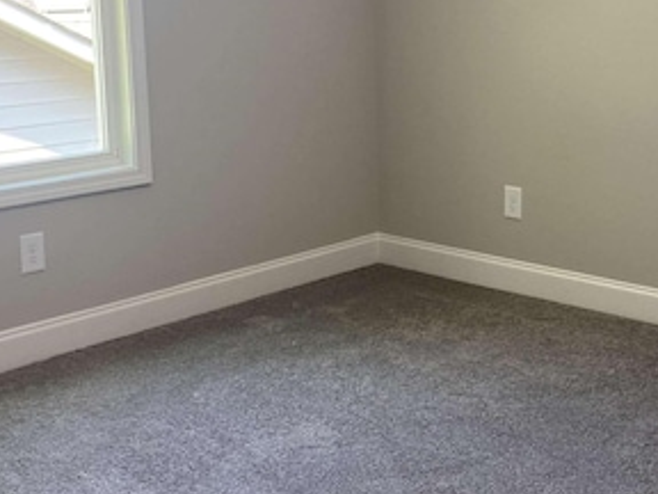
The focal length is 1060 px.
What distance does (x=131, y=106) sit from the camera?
376 cm

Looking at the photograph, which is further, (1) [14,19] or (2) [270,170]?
(2) [270,170]

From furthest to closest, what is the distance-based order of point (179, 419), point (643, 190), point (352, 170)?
point (352, 170) > point (643, 190) > point (179, 419)

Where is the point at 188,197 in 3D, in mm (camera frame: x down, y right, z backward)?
(-185, -515, -3985)

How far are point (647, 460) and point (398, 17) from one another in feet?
7.64

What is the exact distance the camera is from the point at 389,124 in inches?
179

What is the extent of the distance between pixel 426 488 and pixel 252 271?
175cm

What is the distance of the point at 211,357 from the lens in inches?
142

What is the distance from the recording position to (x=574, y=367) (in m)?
3.37

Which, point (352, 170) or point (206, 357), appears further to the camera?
point (352, 170)

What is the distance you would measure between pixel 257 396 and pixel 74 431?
53 centimetres

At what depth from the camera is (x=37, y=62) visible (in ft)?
11.8

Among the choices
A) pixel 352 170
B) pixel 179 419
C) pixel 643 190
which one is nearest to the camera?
pixel 179 419

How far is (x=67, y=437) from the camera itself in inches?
120

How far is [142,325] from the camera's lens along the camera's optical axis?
391cm

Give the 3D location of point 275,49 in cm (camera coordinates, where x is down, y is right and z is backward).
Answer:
(-77, -21, -414)

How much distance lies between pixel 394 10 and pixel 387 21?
65mm

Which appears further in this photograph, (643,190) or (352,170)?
(352,170)

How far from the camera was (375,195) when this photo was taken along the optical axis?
15.2ft

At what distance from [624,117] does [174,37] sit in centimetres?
164

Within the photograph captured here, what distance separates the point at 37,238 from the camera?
3598 mm

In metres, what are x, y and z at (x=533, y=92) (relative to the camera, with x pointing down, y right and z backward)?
(-0.59, 0.78, -3.97)

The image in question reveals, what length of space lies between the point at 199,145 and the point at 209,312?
0.63 m
